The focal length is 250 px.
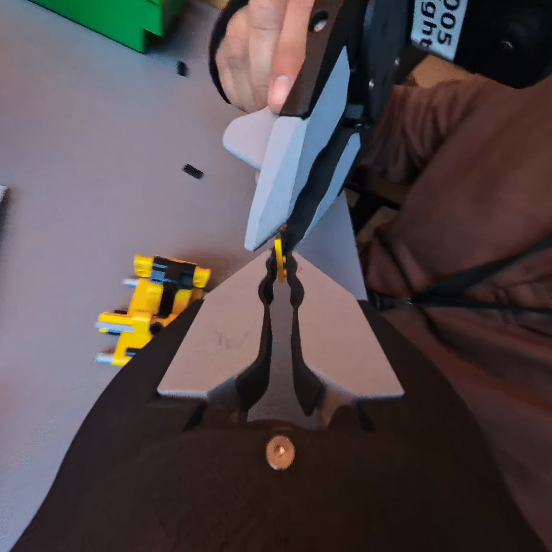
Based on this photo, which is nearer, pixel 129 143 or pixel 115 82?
pixel 129 143

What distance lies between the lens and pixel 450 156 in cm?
27.2

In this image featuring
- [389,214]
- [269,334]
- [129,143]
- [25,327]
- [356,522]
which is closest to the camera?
[356,522]

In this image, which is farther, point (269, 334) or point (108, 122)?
point (108, 122)

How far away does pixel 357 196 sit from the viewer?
0.480m

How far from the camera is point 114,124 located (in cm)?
22.4

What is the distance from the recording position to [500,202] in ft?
0.727

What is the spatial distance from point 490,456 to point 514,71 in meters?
0.175

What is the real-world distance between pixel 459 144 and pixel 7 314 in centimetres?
39.8

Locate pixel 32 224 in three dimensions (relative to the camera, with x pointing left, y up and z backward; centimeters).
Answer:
(15.4, 3.3, -16.6)

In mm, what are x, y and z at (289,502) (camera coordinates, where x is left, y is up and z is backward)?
(-3, -39, -44)

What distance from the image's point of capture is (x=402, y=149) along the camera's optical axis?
1.133 feet

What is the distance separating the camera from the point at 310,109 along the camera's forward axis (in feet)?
0.364

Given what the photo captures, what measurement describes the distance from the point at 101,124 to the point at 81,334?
180mm

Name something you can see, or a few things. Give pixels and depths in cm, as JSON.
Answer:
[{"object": "grey table", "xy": [63, 137], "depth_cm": 20.0}, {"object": "green box", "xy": [79, 6], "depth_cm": 24.5}]

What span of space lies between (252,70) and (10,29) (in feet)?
0.797

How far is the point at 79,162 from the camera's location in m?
0.196

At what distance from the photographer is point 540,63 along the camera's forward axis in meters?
0.113
